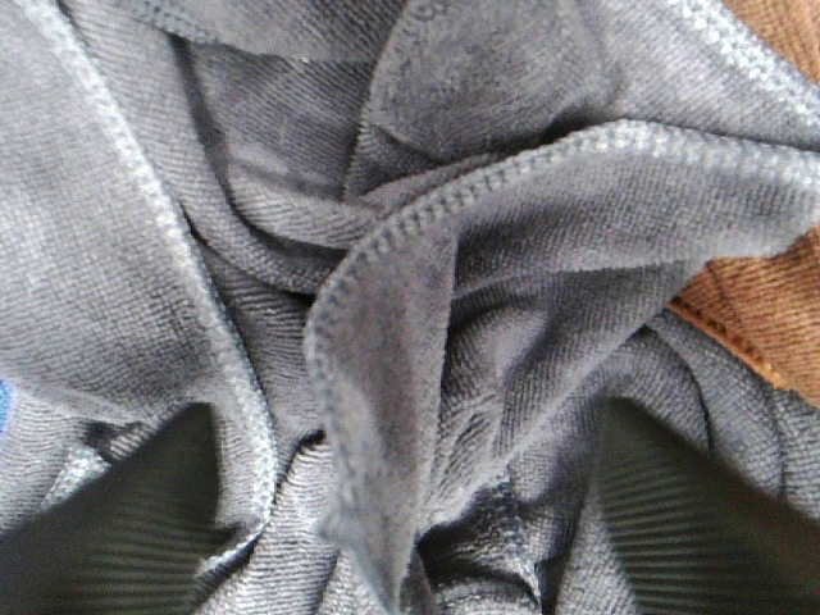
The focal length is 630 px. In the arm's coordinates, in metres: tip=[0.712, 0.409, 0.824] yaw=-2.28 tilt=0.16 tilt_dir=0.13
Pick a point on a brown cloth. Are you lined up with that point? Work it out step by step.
Brown cloth: at (756, 304)
Where the gripper would land: (409, 436)
Error right in the picture ~ 0.069 m
Error up in the picture ~ 0.025 m
Picture right, in the arm's axes = (cos(yaw), sin(yaw)) = (cos(-2.28), sin(-2.28)) = (-0.651, -0.759)
Picture up, in the arm's axes = (-sin(yaw), cos(yaw)) = (0.759, -0.651)
Move = error right * picture right + error up * picture up = 0.069 * (-0.651, -0.759) + 0.025 * (0.759, -0.651) = (-0.026, -0.069) m
Target = tip + move = (0.712, 0.409) + (-0.026, -0.069) = (0.686, 0.340) m
Distance to move = sqrt((-0.026)**2 + (-0.069)**2) = 0.074 m
Lined up (within 0.02 m)? 0.074 >= 0.02, so no
